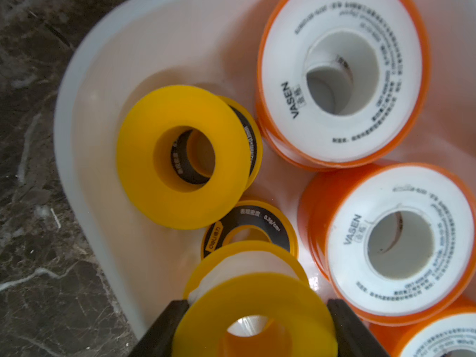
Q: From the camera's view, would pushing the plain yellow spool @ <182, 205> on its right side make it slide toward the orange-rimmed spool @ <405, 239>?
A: No
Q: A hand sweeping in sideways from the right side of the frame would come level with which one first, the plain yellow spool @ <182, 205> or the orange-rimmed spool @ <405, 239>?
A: The orange-rimmed spool
